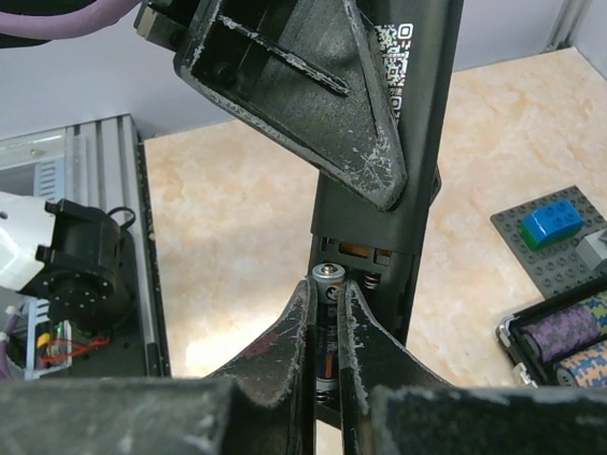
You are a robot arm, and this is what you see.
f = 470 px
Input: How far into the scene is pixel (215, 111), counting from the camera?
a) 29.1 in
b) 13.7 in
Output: a) 29.1 in
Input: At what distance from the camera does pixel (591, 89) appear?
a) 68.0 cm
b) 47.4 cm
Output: a) 68.0 cm
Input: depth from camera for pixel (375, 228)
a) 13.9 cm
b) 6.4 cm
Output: a) 13.9 cm
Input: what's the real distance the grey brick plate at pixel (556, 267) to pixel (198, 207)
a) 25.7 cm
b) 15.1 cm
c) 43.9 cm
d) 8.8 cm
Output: c) 43.9 cm
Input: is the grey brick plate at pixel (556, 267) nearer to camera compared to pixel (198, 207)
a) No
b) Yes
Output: b) Yes
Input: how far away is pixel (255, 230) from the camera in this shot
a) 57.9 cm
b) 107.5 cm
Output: a) 57.9 cm
